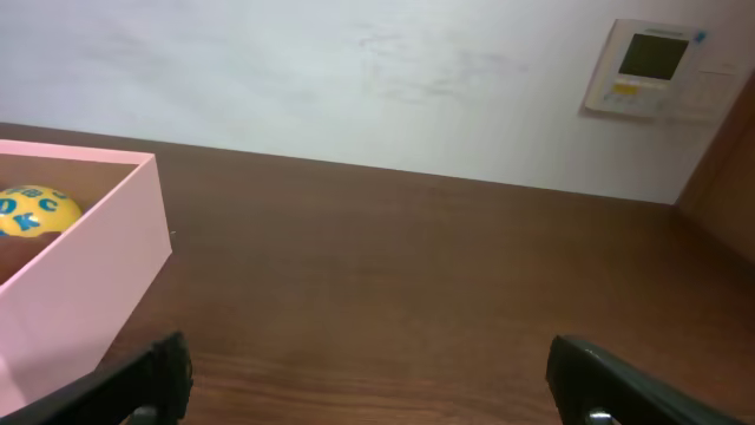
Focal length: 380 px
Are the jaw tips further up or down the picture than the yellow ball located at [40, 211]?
down

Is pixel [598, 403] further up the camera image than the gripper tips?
no

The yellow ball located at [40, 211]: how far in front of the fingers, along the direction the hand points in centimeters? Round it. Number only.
19

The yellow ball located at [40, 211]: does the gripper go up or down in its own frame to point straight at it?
down

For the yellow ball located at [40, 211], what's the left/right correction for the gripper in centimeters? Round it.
25 left

